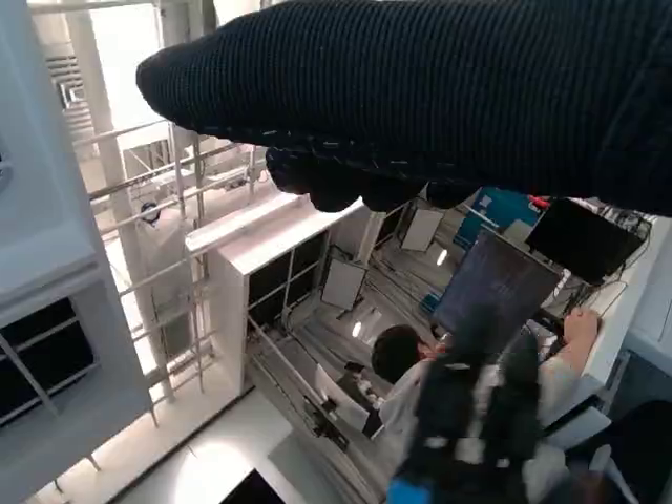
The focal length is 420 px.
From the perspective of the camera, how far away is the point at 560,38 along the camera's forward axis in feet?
0.172

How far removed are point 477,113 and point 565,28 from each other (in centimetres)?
1.4

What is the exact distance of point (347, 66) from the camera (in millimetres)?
64

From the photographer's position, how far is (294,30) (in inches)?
2.65

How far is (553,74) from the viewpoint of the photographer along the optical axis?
53mm

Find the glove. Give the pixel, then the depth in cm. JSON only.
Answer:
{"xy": [441, 96], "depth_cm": 6.0}

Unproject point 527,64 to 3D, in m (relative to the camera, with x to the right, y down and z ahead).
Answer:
(0.025, -0.024, 0.055)

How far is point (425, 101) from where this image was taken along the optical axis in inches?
2.40

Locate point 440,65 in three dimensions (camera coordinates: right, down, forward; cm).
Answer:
(1.5, -2.6, 5.9)

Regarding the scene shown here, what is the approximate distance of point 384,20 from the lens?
2.44 inches

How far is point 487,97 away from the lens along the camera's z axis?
5.7cm

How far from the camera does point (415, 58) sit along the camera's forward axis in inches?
2.37

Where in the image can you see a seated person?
[420, 368]

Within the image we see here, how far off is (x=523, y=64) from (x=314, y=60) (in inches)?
1.19
